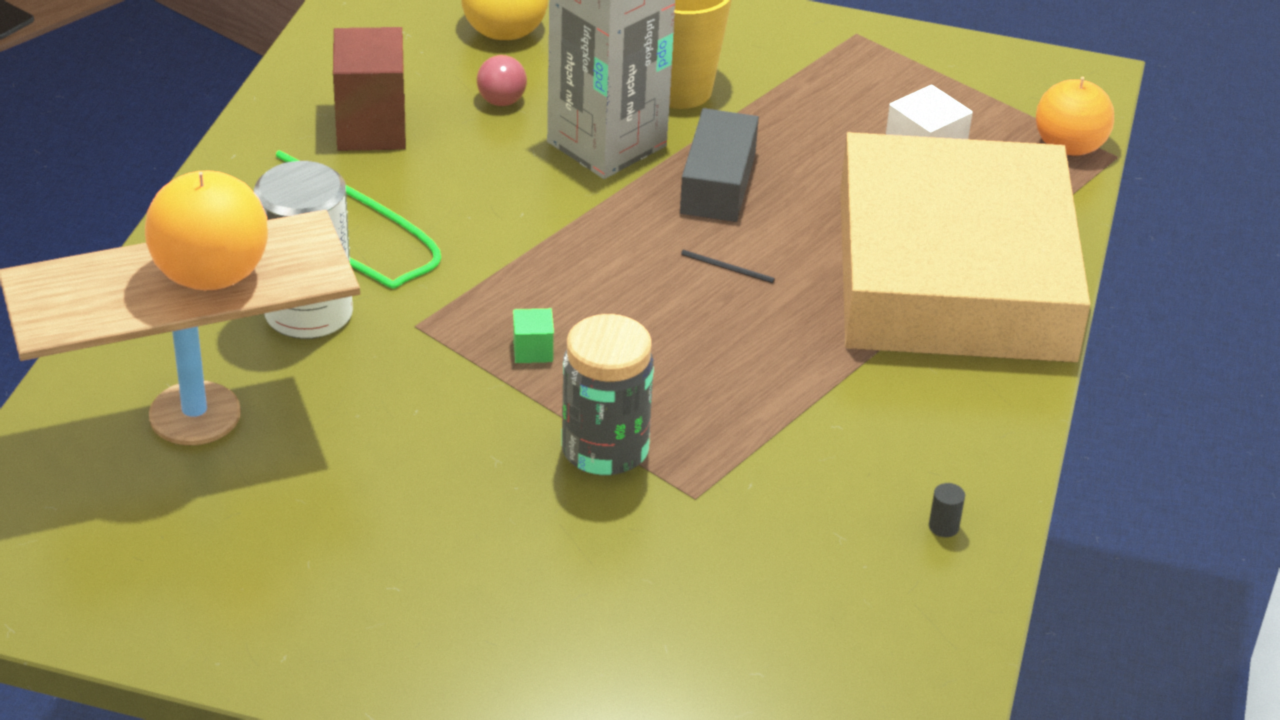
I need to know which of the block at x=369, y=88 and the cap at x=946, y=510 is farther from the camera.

the block

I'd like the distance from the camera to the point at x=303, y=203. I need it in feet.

5.4 ft

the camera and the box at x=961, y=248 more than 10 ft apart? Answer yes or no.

no

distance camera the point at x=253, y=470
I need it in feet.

5.3 ft

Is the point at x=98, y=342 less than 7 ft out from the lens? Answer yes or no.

yes

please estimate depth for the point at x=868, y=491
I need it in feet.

5.3 ft

